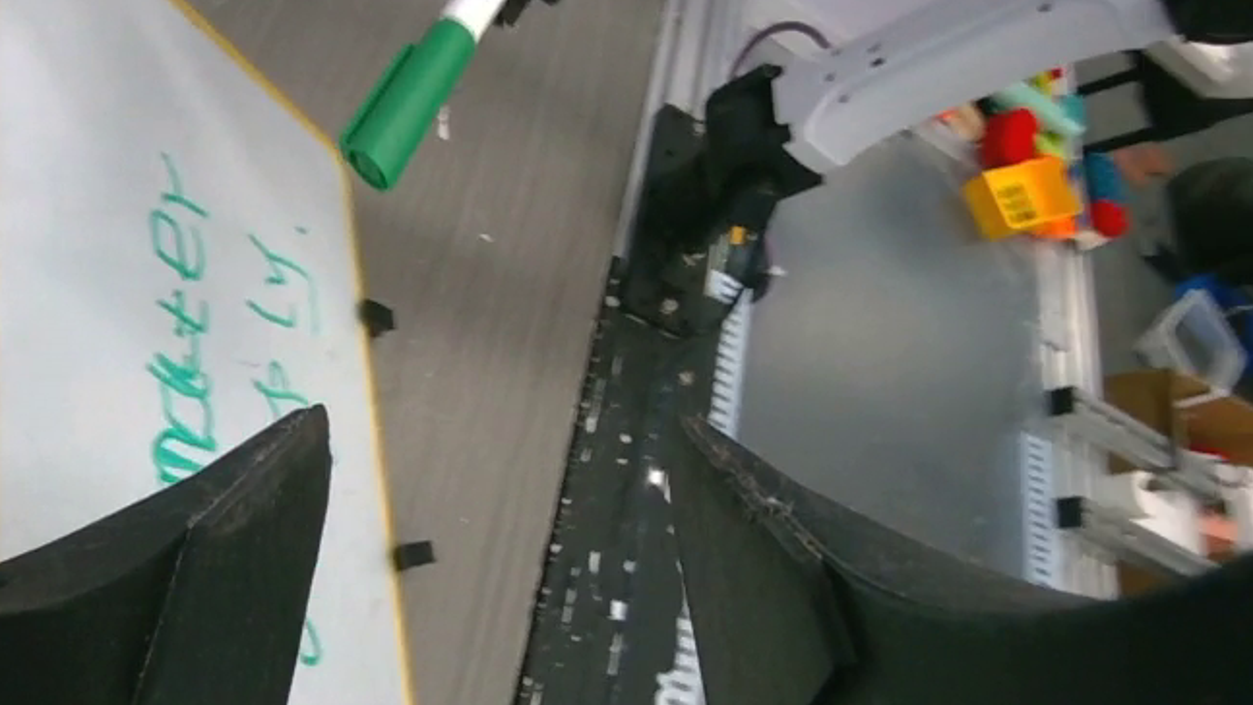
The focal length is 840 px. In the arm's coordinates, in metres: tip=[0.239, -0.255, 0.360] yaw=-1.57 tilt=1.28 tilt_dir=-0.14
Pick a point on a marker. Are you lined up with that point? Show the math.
Marker: at (386, 130)
Where the gripper would land, going straight down: (228, 578)
Gap right in the picture ≈ -0.023 m, ignoring height (the point only appears right of the landing spot because of the viewpoint)
Gap up in the picture ≈ 0.056 m
Picture right, in the arm's axes = (cos(yaw), sin(yaw)) = (cos(-1.57), sin(-1.57)) = (0.001, -1.000)
Picture up, in the arm's axes = (-sin(yaw), cos(yaw)) = (1.000, 0.001)
Move = gap right * picture right + gap up * picture up = -0.023 * (0.001, -1.000) + 0.056 * (1.000, 0.001) = (0.056, 0.023) m
Goal = tip + move = (0.239, -0.255) + (0.056, 0.023) = (0.295, -0.232) m
Length of the move = sqrt(0.056^2 + 0.023^2) = 0.061 m
Lined up (within 0.02 m)? 0.061 >= 0.02, so no
